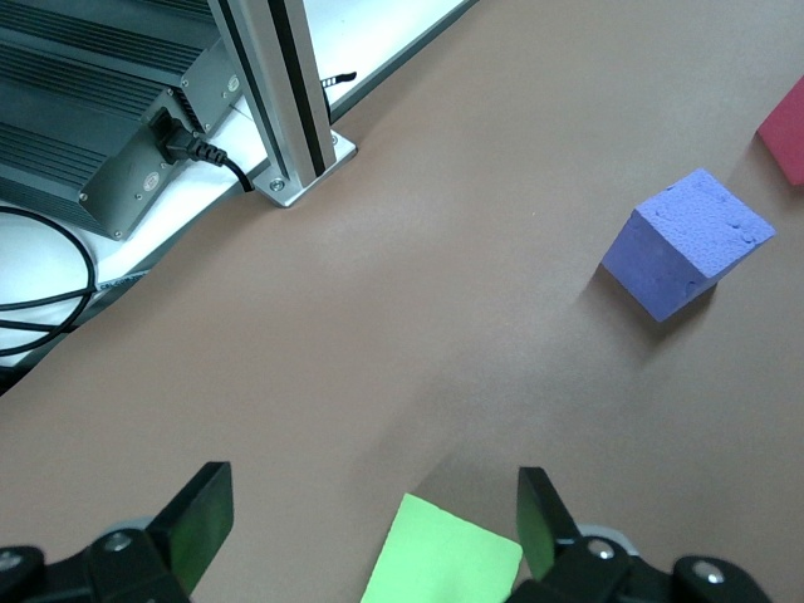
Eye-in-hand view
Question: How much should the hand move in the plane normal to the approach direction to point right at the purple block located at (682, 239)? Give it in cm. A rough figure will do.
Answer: The sideways and vertical offset from the gripper's axis to the purple block located at (682, 239) is 17 centimeters to the right and 9 centimeters up.

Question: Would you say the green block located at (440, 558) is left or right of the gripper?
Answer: Horizontally, the green block located at (440, 558) is offset from the gripper to the right.

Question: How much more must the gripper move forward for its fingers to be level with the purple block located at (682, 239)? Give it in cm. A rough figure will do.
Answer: The along-axis distance from the fingertips to the purple block located at (682, 239) works out to 13 centimeters.

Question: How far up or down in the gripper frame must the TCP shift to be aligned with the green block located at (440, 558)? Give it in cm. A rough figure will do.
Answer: Measured in the wrist cam image, the green block located at (440, 558)'s vertical distance from the end effector's aim line is 6 centimeters down.

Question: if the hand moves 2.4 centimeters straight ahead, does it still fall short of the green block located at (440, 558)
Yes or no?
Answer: Yes.

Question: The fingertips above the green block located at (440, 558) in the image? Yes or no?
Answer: Yes.

